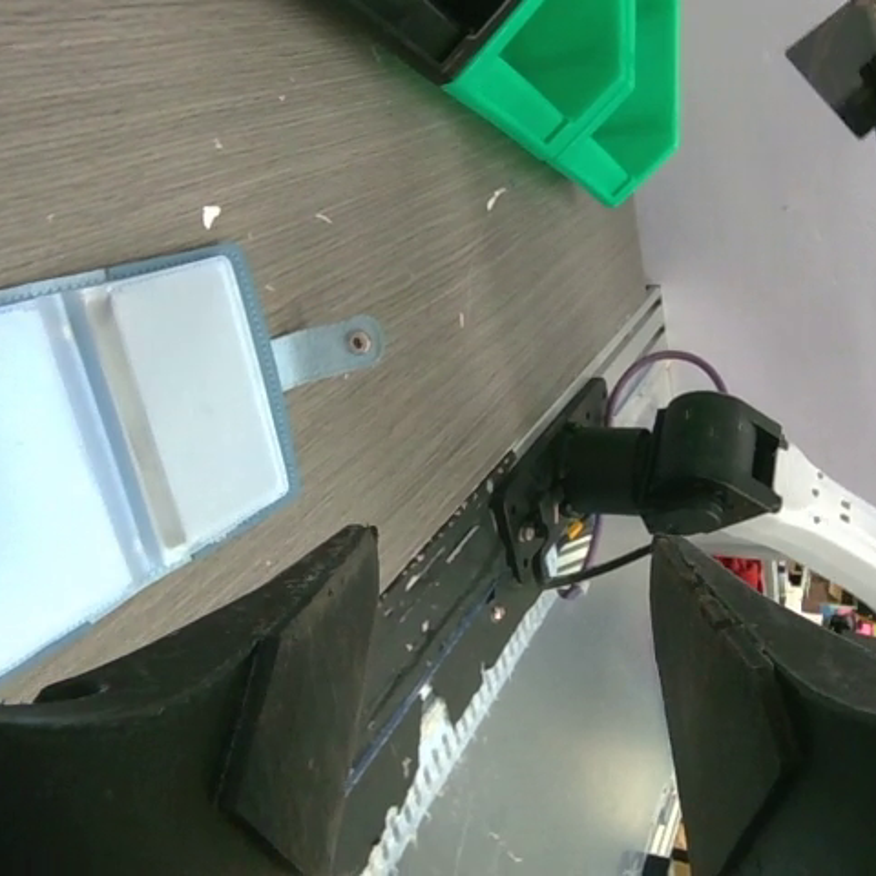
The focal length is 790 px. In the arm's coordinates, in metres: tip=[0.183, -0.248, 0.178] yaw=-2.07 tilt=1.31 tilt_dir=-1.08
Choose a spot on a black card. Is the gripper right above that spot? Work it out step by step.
Black card: at (833, 59)
Where the gripper would land: (12, 524)
Gap right in the image ≈ 0.247 m
Gap up in the image ≈ 0.211 m
Image right, in the arm's axes = (cos(yaw), sin(yaw)) = (cos(-2.07), sin(-2.07)) = (-0.479, -0.878)
Image up, in the arm's axes = (-sin(yaw), cos(yaw)) = (0.878, -0.479)
Move = gap right × image right + gap up × image up = 0.247 × (-0.479, -0.878) + 0.211 × (0.878, -0.479) = (0.067, -0.318) m
New position = tip + move = (0.183, -0.248) + (0.067, -0.318) = (0.250, -0.566) m
Length of the move = √(0.067² + (-0.318)²) = 0.325 m
Lined up (within 0.02 m)? 0.325 ≥ 0.02, so no
